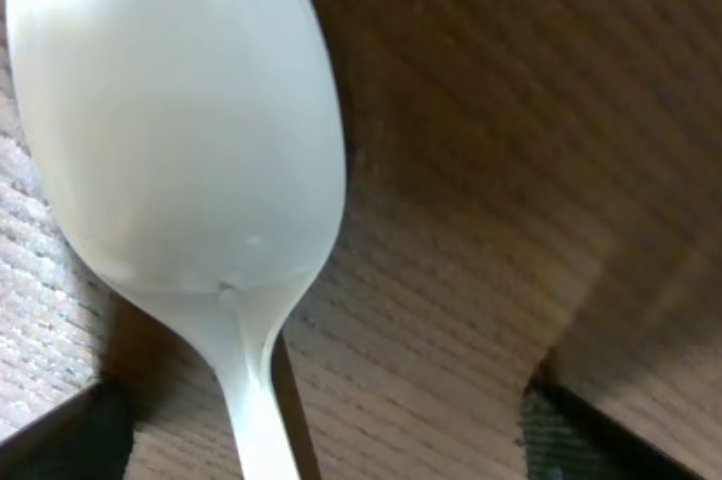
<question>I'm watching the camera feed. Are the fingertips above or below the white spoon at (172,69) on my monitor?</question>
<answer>Below</answer>
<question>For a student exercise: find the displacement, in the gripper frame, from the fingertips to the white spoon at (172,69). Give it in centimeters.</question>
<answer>Left by 1.6 centimetres, then up by 5.8 centimetres, then back by 0.5 centimetres</answer>
